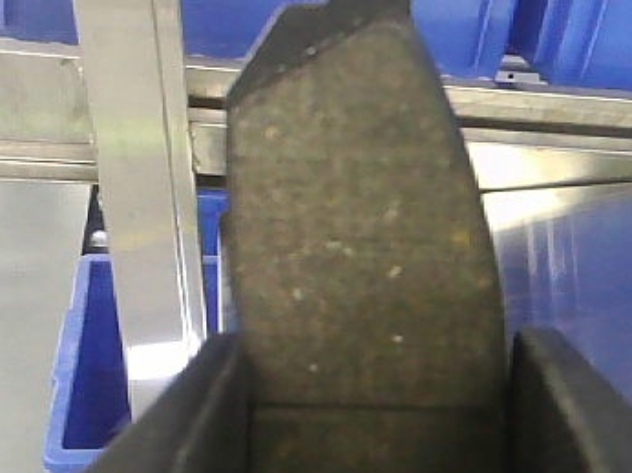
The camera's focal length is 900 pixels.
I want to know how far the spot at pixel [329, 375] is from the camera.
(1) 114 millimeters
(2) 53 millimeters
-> (1) 114 millimeters
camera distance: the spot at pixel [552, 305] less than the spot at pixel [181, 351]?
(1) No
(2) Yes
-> (2) Yes
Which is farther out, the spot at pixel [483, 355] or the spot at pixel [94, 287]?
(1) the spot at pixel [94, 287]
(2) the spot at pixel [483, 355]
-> (1) the spot at pixel [94, 287]
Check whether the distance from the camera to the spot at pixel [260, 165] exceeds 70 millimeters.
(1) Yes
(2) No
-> (1) Yes
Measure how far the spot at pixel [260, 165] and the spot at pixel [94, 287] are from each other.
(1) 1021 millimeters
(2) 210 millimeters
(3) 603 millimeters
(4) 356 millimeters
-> (1) 1021 millimeters
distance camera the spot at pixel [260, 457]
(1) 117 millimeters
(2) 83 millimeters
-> (1) 117 millimeters
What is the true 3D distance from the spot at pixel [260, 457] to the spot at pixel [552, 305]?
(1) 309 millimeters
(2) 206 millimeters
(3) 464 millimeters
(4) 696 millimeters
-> (3) 464 millimeters
